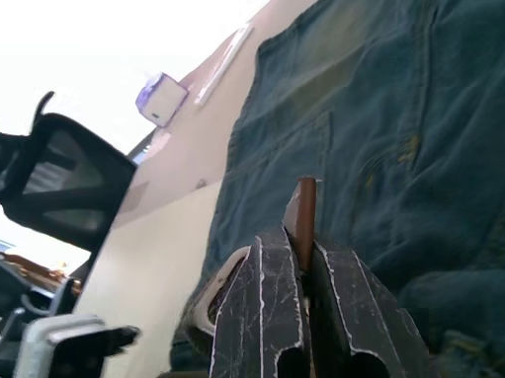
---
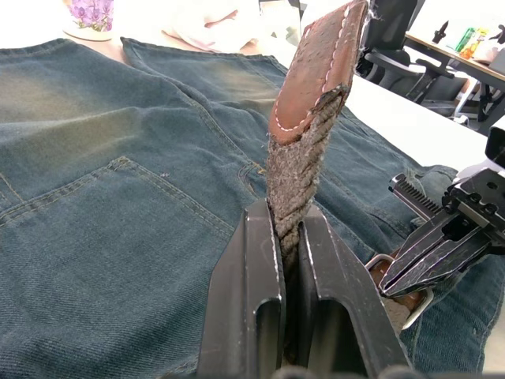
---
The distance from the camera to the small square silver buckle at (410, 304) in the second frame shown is 203 mm.
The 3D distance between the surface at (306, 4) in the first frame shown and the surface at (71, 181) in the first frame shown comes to 841 mm.
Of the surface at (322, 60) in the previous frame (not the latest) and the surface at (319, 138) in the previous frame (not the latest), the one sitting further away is the surface at (322, 60) in the previous frame (not the latest).
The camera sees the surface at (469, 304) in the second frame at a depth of 240 mm.
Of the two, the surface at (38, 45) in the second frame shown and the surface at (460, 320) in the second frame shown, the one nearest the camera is the surface at (460, 320) in the second frame shown.
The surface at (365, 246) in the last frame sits 249 mm from the camera.
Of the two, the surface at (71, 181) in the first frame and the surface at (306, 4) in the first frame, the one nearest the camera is the surface at (306, 4) in the first frame.
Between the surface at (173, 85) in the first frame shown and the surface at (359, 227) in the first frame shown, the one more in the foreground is the surface at (359, 227) in the first frame shown.
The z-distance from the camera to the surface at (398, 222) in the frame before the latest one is 209 mm.
